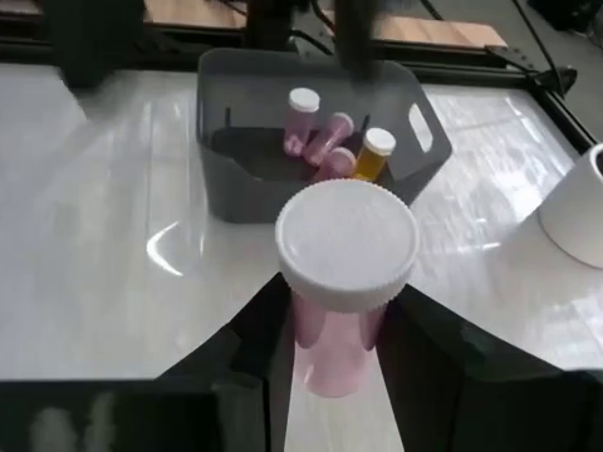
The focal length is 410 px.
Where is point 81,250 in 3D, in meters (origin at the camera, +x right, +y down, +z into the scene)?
(-0.161, 0.018, 0.300)

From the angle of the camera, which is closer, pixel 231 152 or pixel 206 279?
pixel 206 279

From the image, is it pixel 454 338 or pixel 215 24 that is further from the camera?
pixel 215 24

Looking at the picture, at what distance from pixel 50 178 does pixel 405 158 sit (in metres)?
0.287

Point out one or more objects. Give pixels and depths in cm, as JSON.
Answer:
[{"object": "pink bottle", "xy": [341, 301], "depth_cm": 6.6}]

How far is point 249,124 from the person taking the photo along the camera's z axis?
15.80 inches

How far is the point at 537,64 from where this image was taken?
0.537 m

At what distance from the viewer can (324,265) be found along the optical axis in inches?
2.64

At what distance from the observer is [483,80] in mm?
520

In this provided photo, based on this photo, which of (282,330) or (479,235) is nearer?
(282,330)

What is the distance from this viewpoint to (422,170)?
298 millimetres

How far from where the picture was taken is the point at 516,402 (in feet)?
0.153

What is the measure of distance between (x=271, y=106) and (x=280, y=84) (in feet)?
0.073

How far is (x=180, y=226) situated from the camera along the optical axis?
1.065ft

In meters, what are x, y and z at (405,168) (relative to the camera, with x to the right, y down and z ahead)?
(0.078, -0.043, 0.308)

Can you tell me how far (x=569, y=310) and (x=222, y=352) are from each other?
1.163ft

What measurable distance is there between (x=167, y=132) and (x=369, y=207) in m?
0.351

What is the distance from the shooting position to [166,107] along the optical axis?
40.8 centimetres
